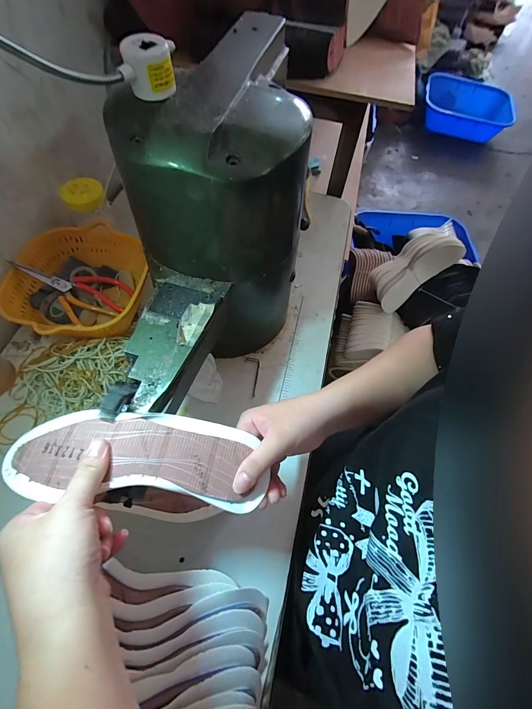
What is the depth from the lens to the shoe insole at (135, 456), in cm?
27.9
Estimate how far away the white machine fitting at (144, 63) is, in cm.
27.0
